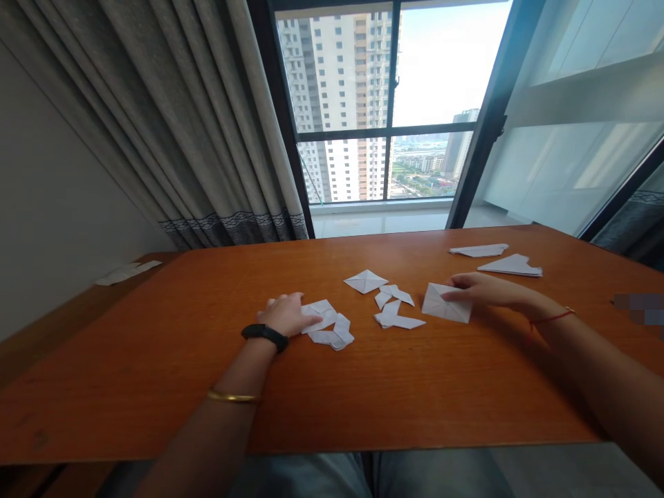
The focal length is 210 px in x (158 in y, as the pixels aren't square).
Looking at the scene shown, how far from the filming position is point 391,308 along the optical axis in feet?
1.315

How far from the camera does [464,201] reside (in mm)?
1230

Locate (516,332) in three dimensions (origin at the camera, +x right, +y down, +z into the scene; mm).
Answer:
(290, 174, 328)

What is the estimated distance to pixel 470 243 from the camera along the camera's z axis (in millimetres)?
574

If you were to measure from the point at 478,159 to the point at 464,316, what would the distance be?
114.1 centimetres

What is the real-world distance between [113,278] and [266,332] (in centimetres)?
114.6

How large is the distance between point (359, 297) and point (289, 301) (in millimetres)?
151

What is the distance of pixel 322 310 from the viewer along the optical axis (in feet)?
1.367

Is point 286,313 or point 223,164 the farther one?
point 223,164

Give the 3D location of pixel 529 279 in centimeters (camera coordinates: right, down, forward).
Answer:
(40.6, 8.1, 42.4)

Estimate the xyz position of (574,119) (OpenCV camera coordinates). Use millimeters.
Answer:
(2208, -1555, 1820)

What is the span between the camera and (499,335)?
329mm

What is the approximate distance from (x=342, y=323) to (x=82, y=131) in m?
1.333

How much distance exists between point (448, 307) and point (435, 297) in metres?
0.029

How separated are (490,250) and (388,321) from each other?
390mm

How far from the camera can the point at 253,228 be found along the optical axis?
1202mm

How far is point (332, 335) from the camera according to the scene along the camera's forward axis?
1.172 ft

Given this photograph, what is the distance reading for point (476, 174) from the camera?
43.66 inches

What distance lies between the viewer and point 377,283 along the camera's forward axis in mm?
464
